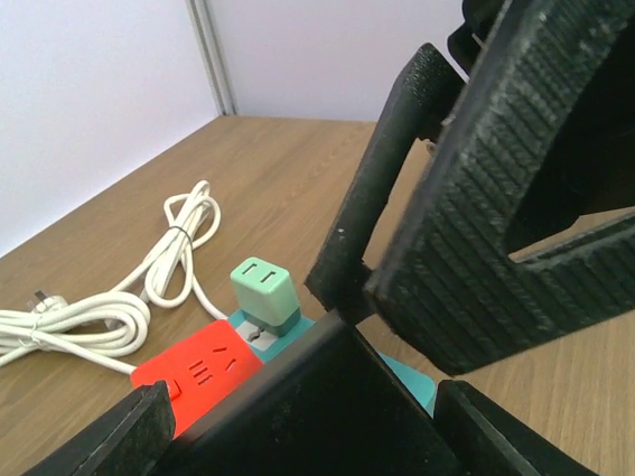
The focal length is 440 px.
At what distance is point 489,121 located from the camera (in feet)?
0.172

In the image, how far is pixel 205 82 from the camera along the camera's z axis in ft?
2.662

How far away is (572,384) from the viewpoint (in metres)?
0.280

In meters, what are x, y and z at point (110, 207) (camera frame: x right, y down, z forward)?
(-0.280, -0.041, 0.583)

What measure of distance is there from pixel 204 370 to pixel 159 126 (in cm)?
61.1

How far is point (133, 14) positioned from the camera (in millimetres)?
659

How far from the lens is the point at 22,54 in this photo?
1.741 ft

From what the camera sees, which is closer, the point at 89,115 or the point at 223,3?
the point at 89,115

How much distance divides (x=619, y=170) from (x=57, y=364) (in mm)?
407

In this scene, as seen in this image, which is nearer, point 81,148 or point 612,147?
point 612,147

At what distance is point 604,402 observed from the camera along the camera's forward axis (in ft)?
0.877

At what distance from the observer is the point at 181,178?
62.0 cm

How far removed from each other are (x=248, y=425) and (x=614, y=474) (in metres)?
0.254

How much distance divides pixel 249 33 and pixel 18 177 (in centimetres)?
42.9

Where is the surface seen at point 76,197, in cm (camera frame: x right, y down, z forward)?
(-34.7, -5.8, 61.9)

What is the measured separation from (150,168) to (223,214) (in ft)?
0.726

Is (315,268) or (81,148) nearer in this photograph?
(315,268)

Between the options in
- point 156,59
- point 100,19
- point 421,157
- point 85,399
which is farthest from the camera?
point 156,59

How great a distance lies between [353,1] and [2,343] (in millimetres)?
601

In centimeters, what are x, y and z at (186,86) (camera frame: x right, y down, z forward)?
(-23.1, -26.6, 77.2)

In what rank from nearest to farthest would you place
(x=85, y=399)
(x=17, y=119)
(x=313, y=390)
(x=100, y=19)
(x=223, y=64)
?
(x=313, y=390) < (x=85, y=399) < (x=17, y=119) < (x=100, y=19) < (x=223, y=64)

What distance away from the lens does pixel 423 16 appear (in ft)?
1.975

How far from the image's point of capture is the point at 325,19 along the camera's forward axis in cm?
67.0
